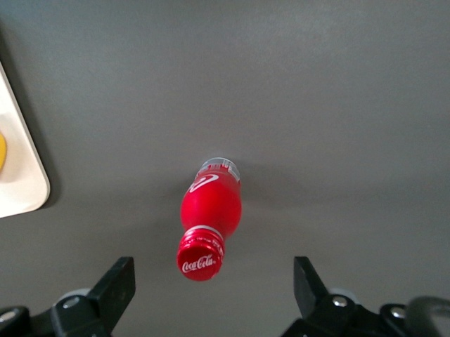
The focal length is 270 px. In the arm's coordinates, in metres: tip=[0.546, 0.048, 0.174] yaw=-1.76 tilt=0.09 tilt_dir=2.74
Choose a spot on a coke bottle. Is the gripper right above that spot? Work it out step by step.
Coke bottle: at (209, 213)
Where the gripper would land: (211, 261)
Error right in the image ~ -0.003 m
Error up in the image ~ 0.018 m
Image right, in the arm's axes = (cos(yaw), sin(yaw)) = (cos(-1.76), sin(-1.76)) = (-0.188, -0.982)
Image up, in the arm's axes = (-sin(yaw), cos(yaw)) = (0.982, -0.188)
Move = error right * image right + error up * image up = -0.003 * (-0.188, -0.982) + 0.018 * (0.982, -0.188) = (0.018, 0.000) m
New position = tip + move = (0.546, 0.048) + (0.018, 0.000) = (0.564, 0.048) m
Distance to move = sqrt(0.018**2 + 0.000**2) = 0.018 m
Lined up (within 0.02 m)? 0.018 < 0.02, so yes
